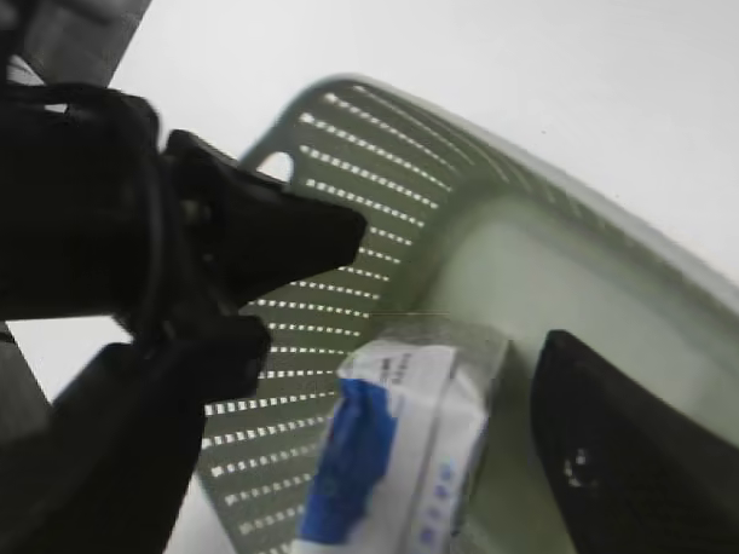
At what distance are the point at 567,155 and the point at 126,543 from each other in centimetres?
26.6

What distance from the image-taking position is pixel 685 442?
0.08 meters

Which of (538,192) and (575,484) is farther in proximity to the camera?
(538,192)

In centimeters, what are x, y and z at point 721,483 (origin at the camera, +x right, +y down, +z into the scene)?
(4.1, 2.4, 7.0)

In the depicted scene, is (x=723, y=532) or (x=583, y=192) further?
(x=583, y=192)

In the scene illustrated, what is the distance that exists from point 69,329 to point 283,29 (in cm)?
31.5

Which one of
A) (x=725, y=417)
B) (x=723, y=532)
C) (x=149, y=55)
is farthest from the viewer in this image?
(x=149, y=55)

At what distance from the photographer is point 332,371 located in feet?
1.09

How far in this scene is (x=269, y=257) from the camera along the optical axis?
200 mm

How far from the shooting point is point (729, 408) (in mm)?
245

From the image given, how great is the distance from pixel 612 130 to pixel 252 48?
27.5cm

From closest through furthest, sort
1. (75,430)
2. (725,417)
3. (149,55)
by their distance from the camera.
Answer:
1. (75,430)
2. (725,417)
3. (149,55)

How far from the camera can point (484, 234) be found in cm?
31.5

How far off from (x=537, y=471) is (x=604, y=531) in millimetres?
199

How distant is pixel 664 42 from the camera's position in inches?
10.86

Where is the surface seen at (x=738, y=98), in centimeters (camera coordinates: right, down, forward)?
(16.0, -7.7, 25.6)

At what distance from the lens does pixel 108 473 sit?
84mm

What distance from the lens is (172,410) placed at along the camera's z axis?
10.6 cm

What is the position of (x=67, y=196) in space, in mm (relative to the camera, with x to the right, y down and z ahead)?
(-78, -21, 155)

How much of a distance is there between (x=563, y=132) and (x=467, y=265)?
0.273 feet

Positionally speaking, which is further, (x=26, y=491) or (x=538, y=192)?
(x=538, y=192)

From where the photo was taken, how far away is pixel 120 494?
0.09 meters

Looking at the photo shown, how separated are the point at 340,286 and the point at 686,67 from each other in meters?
0.19
